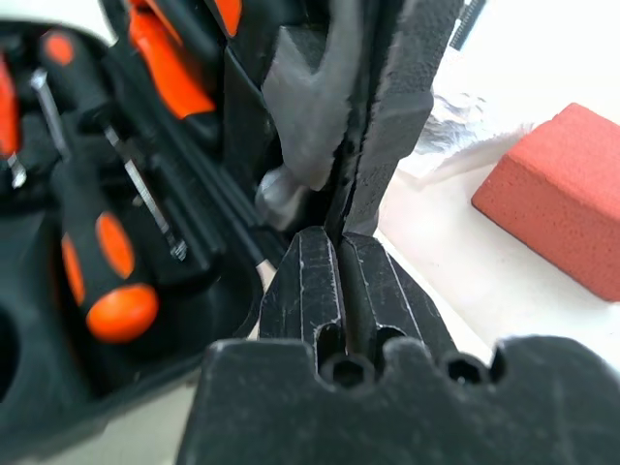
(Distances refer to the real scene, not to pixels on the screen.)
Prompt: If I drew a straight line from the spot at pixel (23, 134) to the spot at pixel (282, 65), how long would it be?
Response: That's roughly 146 mm.

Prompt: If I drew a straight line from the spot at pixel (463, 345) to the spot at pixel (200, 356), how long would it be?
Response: That's roughly 130 mm.

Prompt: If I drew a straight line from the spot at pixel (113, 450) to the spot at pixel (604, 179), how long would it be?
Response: That's roughly 326 mm.

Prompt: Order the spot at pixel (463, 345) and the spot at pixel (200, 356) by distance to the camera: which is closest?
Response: The closer one is the spot at pixel (200, 356).

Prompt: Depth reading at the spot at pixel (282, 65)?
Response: About 87 mm from the camera.

